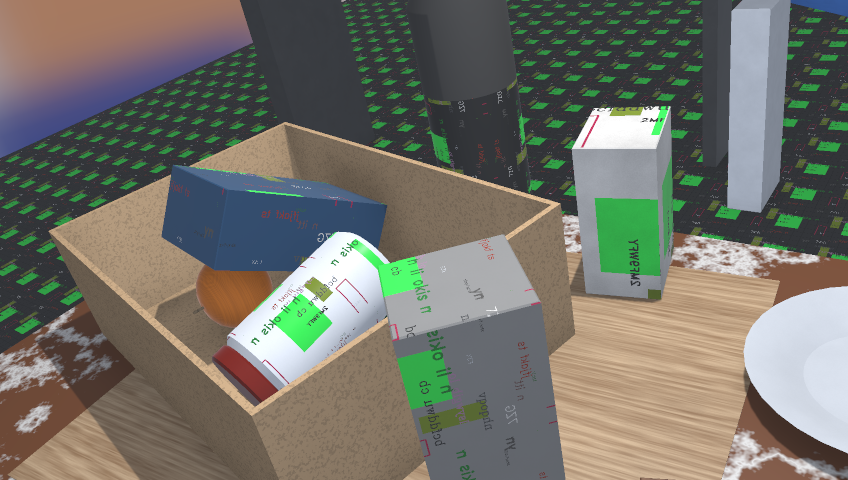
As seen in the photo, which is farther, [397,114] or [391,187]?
[397,114]

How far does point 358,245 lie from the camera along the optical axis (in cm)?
55.3

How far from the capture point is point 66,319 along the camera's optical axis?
754mm

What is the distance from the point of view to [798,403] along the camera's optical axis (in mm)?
460

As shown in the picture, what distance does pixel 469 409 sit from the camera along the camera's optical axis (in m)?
0.343

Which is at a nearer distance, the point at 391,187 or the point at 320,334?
the point at 320,334

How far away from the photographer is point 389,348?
0.441 meters

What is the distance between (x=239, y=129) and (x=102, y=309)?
356.3 cm

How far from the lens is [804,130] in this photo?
2750mm

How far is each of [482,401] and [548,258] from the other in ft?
0.666

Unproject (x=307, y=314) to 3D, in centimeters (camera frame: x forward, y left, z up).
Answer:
(52.6, 8.5, -5.4)

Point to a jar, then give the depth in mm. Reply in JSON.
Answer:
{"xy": [306, 318], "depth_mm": 525}

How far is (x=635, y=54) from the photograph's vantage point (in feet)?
12.586

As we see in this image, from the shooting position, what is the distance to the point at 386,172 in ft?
2.187

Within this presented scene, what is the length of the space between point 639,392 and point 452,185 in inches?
8.59

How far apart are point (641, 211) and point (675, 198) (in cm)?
208.2

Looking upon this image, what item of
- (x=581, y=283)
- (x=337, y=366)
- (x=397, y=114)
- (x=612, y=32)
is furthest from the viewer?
(x=612, y=32)

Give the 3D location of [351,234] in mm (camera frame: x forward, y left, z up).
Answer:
(565, 57, 4)
